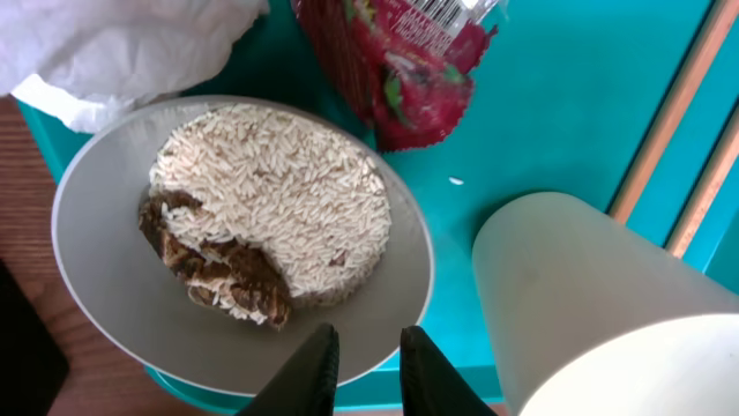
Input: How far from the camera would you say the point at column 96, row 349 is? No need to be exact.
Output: 21 cm
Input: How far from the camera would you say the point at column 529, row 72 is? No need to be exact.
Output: 14 cm
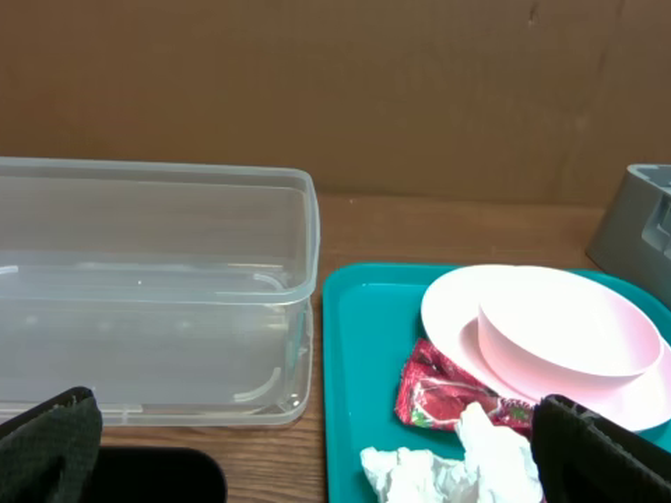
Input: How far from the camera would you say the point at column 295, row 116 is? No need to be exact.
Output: 57 cm
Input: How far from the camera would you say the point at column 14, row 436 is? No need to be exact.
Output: 7 cm
